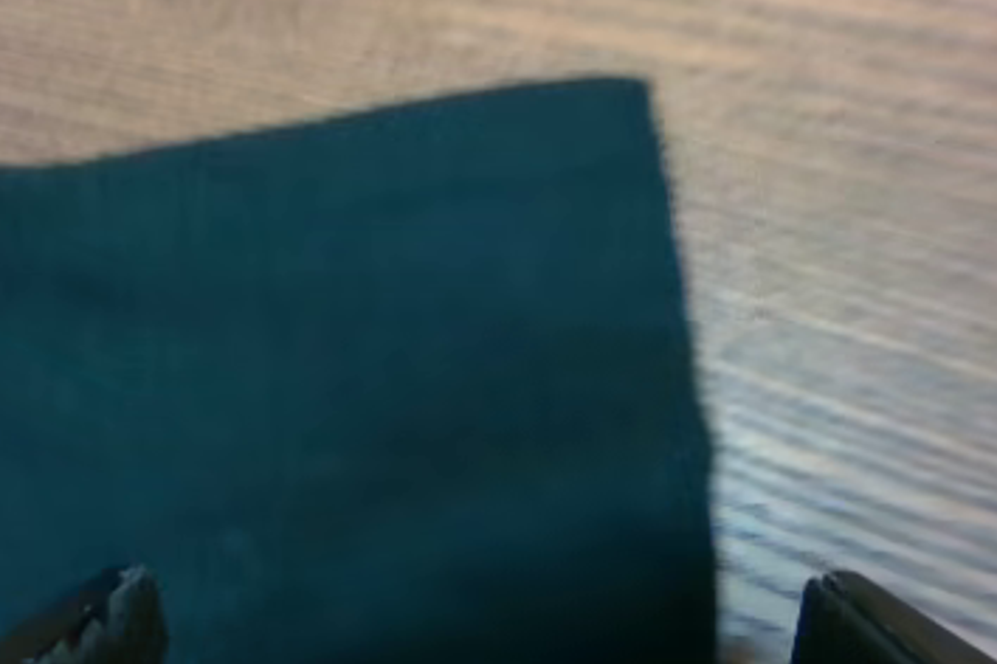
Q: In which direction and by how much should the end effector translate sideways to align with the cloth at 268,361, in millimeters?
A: Left by 34 mm
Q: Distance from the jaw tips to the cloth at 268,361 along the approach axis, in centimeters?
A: 5.9 cm
